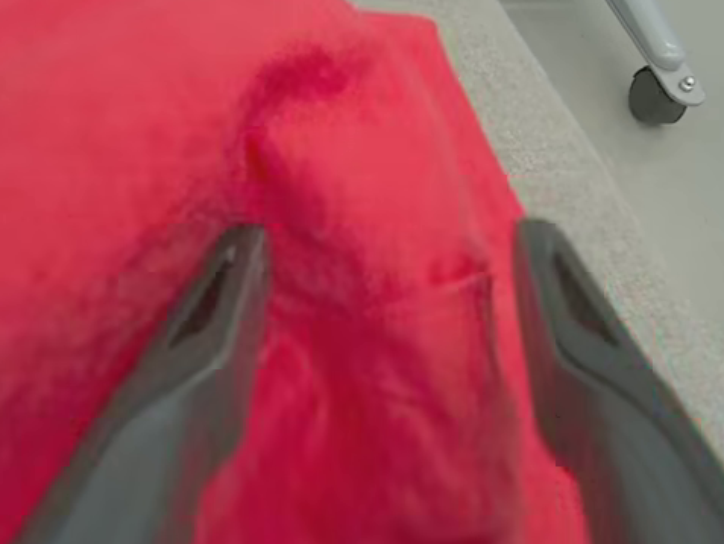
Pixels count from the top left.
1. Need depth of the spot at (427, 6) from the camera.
9.2in
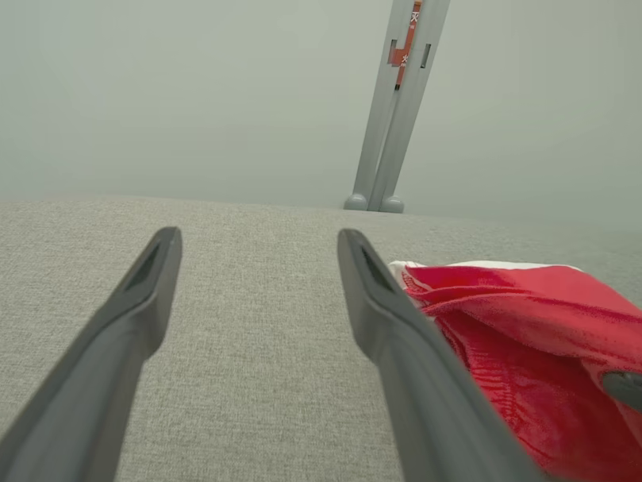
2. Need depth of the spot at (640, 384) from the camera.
6.4in
